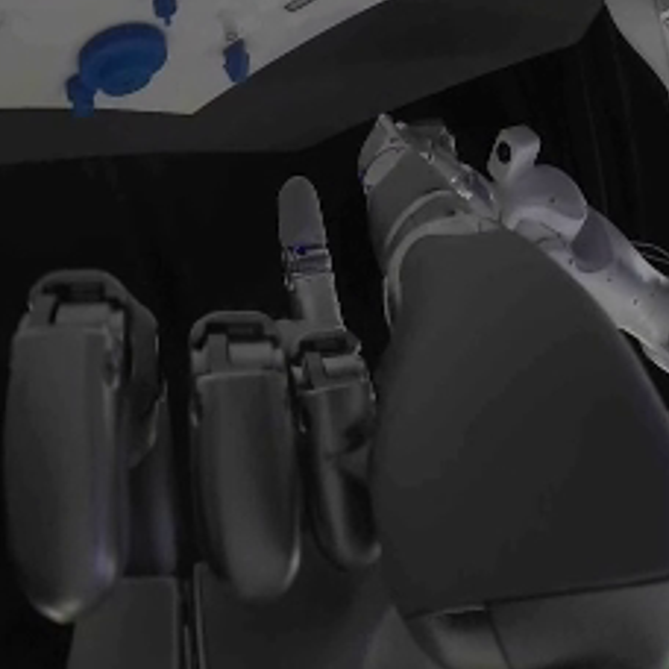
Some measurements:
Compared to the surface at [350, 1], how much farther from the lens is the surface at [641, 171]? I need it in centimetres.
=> 78.0 cm
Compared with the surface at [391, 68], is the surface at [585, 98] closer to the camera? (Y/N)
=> N
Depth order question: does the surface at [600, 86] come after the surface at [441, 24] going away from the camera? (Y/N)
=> Y
